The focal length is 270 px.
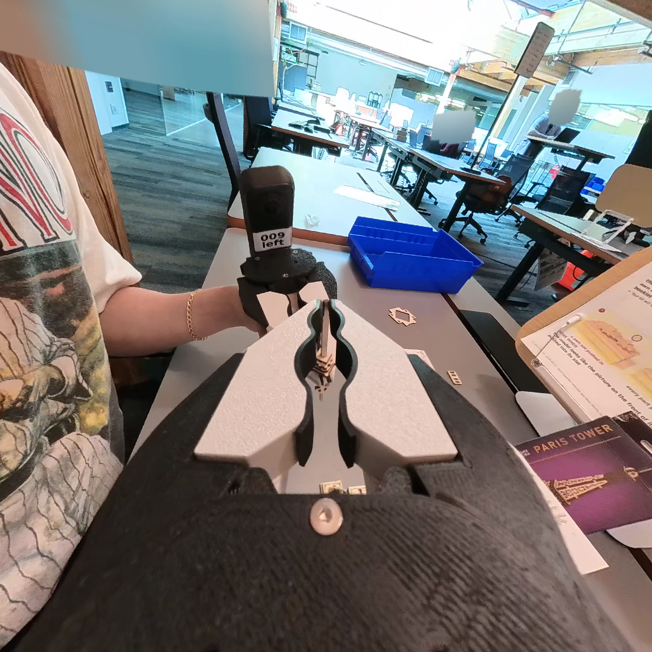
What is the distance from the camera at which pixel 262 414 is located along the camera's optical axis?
7.3cm

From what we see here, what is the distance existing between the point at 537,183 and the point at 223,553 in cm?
597.5

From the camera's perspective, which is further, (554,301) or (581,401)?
(554,301)

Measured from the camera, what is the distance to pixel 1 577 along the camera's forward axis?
0.678 feet

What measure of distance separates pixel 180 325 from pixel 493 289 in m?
2.876

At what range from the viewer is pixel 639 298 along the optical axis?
14.02 inches

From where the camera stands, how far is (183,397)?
1.144 feet

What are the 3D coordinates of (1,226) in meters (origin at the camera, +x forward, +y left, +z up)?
(0.202, 0.239, 0.073)

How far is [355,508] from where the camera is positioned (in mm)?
51

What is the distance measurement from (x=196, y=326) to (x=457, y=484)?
0.351 m

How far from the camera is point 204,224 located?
240.4 cm

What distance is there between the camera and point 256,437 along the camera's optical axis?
6.7 cm

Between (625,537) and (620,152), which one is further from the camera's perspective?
(620,152)

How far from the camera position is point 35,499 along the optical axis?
225 millimetres

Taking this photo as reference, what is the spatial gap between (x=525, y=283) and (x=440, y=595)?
134.66 inches

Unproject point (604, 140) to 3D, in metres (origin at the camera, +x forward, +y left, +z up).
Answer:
(4.438, -4.526, 3.006)

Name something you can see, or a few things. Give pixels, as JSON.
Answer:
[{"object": "spire", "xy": [326, 335]}]

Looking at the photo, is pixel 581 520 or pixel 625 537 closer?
pixel 581 520
